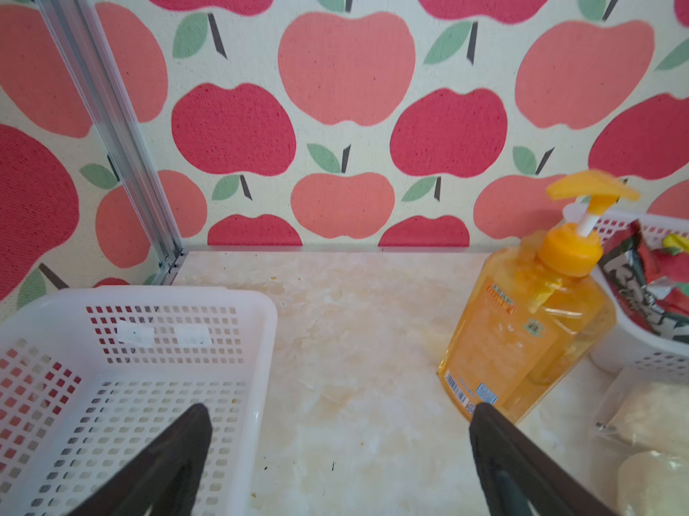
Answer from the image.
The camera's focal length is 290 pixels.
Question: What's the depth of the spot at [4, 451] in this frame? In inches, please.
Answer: The spot at [4, 451] lies at roughly 9.9 inches from the camera.

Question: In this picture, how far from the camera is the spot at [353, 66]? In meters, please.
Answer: Seen from the camera, the spot at [353, 66] lies at a depth of 0.390 meters.

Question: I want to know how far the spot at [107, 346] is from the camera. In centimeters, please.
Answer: The spot at [107, 346] sits 33.4 centimeters from the camera.

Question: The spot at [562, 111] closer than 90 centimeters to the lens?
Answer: yes

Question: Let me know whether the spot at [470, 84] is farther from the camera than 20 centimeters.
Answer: yes

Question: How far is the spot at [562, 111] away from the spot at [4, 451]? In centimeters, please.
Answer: The real-world distance between the spot at [562, 111] and the spot at [4, 451] is approximately 75.3 centimeters.

